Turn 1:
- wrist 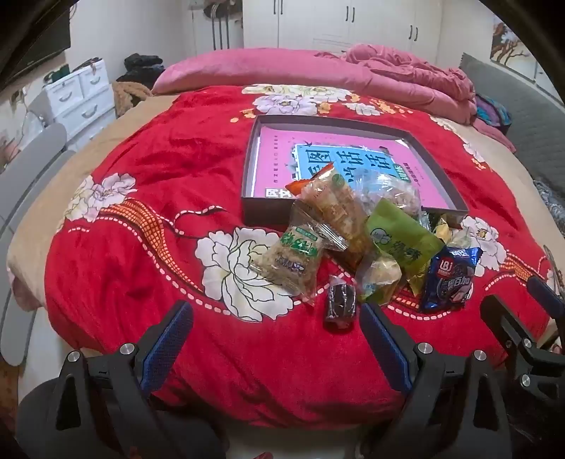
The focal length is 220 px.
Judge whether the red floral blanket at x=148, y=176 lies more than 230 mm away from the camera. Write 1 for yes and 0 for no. 1
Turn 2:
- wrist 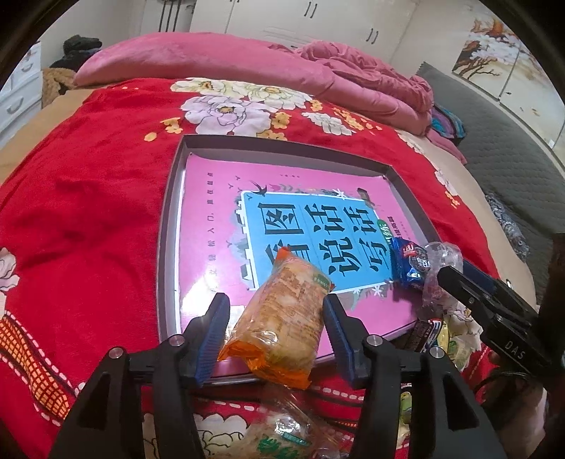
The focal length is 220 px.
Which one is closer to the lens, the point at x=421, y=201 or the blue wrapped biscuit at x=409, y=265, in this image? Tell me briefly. The blue wrapped biscuit at x=409, y=265 is in front.
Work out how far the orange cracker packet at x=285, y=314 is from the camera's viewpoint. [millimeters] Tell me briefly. That's 107 mm.
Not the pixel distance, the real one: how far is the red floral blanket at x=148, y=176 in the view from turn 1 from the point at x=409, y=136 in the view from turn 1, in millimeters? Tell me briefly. Just about 478 mm.
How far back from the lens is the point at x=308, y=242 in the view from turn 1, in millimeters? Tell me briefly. Depth: 179 mm.
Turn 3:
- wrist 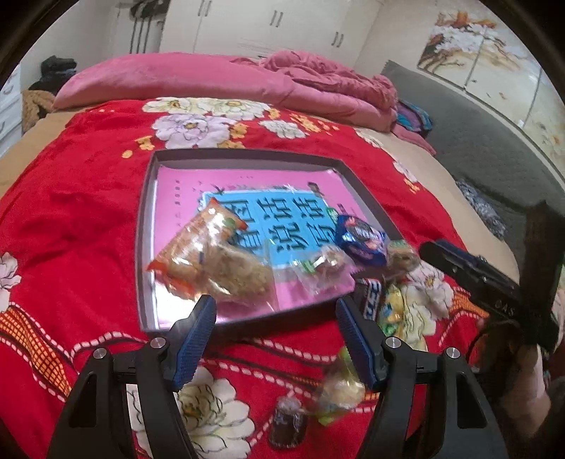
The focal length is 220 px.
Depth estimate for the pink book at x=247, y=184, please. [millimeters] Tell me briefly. That's 282 mm.
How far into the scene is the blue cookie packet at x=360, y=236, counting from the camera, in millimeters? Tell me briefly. Somewhere near 244 mm.
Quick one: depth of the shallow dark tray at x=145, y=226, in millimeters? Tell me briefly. Roughly 179 mm from the viewpoint.
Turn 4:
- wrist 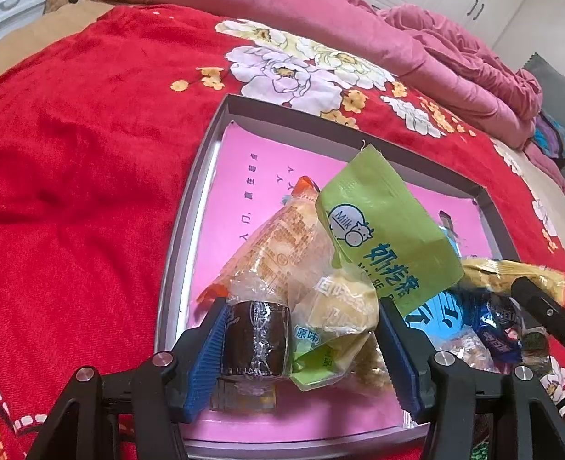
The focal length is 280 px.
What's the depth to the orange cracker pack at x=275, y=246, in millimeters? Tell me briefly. It's roughly 133 mm from the lens.
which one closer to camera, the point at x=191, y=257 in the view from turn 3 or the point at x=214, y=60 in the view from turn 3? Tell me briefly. The point at x=191, y=257 in the view from turn 3 sits closer.
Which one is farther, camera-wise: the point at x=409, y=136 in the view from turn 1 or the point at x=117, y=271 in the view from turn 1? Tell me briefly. The point at x=409, y=136 in the view from turn 1 is more distant.
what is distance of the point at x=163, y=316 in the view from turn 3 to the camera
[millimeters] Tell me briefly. It's 149 mm away.
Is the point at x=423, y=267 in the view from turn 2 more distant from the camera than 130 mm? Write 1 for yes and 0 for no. 1
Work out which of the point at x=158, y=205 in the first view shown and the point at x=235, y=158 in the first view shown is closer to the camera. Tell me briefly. The point at x=158, y=205 in the first view shown is the nearer one.
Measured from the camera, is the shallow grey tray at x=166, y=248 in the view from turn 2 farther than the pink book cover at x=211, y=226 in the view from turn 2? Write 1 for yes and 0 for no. 0
